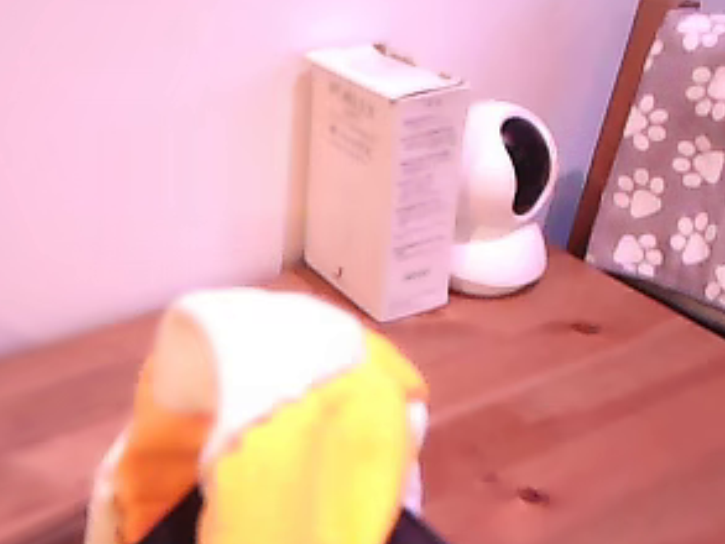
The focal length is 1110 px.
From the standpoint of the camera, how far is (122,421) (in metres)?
0.58

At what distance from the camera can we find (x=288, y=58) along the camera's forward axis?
2.134 feet

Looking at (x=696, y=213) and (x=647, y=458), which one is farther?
(x=696, y=213)

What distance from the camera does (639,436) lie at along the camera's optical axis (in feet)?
1.99

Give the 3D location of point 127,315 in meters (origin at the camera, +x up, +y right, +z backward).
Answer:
(-0.027, -0.143, -0.671)

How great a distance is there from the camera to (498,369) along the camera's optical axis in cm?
65.3

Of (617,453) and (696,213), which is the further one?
(696,213)

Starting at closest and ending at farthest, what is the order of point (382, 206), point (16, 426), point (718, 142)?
1. point (16, 426)
2. point (382, 206)
3. point (718, 142)

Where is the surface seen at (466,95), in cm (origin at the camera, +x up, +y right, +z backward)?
(9.7, 5.6, -61.7)

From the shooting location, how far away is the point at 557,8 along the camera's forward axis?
76.9 centimetres

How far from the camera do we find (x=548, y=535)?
1.764 ft

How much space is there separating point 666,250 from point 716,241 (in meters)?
0.03

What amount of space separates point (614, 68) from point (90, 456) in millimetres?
488

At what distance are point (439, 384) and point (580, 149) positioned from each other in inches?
11.50

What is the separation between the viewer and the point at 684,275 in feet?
2.40

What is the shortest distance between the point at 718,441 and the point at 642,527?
3.51 inches

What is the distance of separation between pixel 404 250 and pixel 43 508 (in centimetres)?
25.4

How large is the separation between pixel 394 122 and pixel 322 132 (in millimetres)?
79

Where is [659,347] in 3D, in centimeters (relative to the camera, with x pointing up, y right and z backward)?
(-4.4, 17.4, -68.5)

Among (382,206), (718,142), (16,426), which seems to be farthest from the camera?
(718,142)

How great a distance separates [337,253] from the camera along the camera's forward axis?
69.9 centimetres

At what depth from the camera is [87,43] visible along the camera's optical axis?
56.5cm
